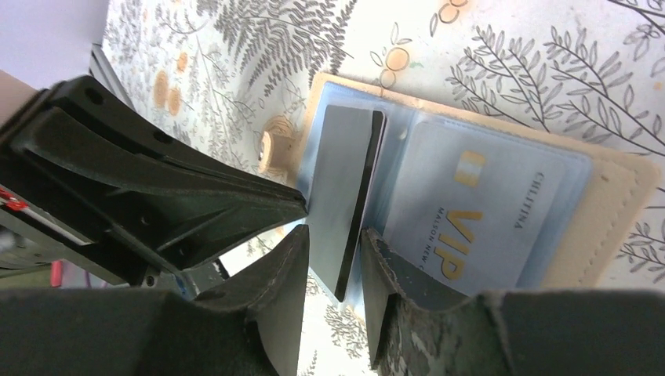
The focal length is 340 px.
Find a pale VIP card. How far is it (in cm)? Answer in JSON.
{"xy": [478, 179], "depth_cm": 11.9}
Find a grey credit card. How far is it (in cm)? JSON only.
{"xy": [352, 131], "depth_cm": 16.8}
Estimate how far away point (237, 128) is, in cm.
25.9
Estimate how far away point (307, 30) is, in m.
0.21
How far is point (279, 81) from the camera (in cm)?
22.4
